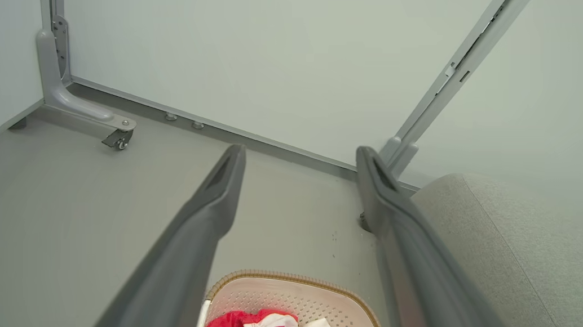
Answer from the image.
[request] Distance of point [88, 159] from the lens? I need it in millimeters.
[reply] The camera is 664 millimetres from point [88, 159].
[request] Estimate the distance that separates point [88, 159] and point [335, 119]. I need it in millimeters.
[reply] About 656 millimetres apart.
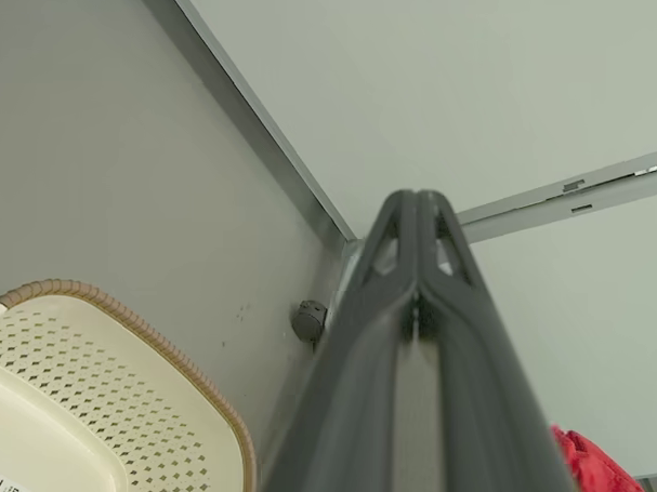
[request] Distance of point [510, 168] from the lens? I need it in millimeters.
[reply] The camera is 822 millimetres from point [510, 168].
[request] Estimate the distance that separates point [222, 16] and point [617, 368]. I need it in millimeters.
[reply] About 1032 millimetres apart.
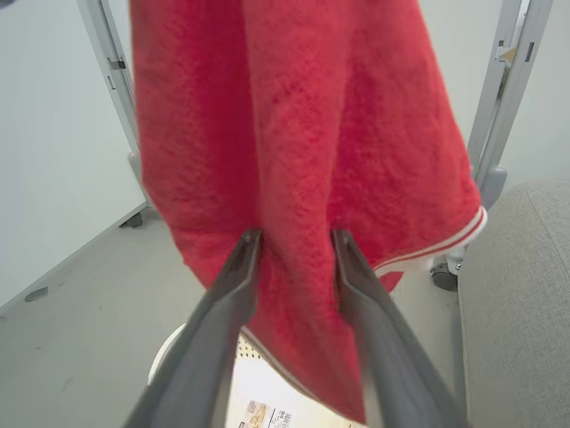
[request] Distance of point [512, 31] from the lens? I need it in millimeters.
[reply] The camera is 537 millimetres from point [512, 31].
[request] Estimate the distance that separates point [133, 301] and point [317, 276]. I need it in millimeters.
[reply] About 774 millimetres apart.
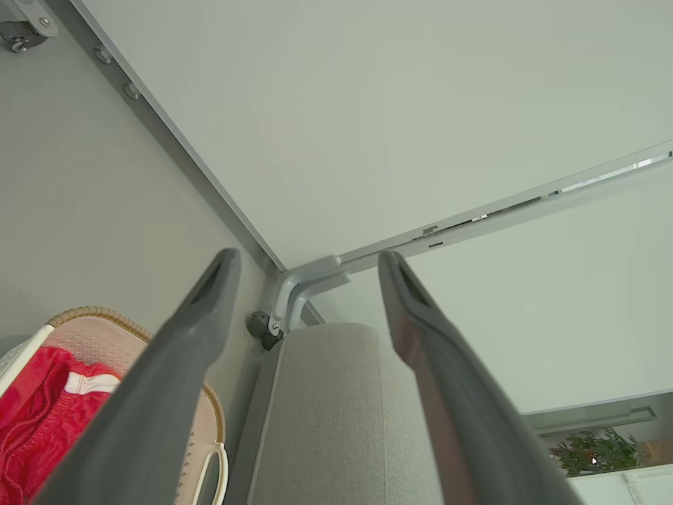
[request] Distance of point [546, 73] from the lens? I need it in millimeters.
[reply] The camera is 626 millimetres from point [546, 73].
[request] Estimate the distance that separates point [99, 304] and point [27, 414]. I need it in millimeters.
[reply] About 203 millimetres apart.
